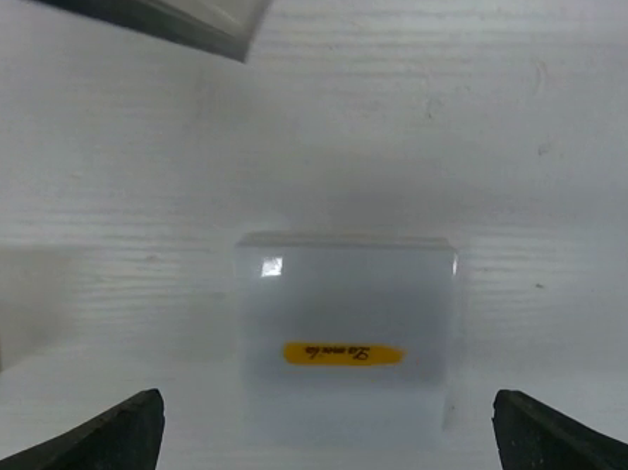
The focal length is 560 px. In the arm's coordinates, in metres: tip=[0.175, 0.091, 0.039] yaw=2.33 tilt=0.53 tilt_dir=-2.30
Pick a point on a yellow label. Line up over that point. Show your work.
Yellow label: at (299, 353)
Going straight down, the gripper lands at: (334, 336)
Gap right in the picture ~ -0.013 m
Gap up in the picture ~ -0.007 m
Picture right, in the arm's axes = (cos(yaw), sin(yaw)) = (cos(2.33), sin(2.33)) = (-0.688, 0.725)
Picture up, in the arm's axes = (-sin(yaw), cos(yaw)) = (-0.725, -0.688)
Move = gap right * picture right + gap up * picture up = -0.013 * (-0.688, 0.725) + (-0.007) * (-0.725, -0.688) = (0.014, -0.005) m
Target = tip + move = (0.175, 0.091) + (0.014, -0.005) = (0.189, 0.086) m
Distance to move = sqrt(0.014**2 + (-0.005)**2) = 0.015 m
Lined up to begin with (within 0.02 m)? 0.015 < 0.02, so yes
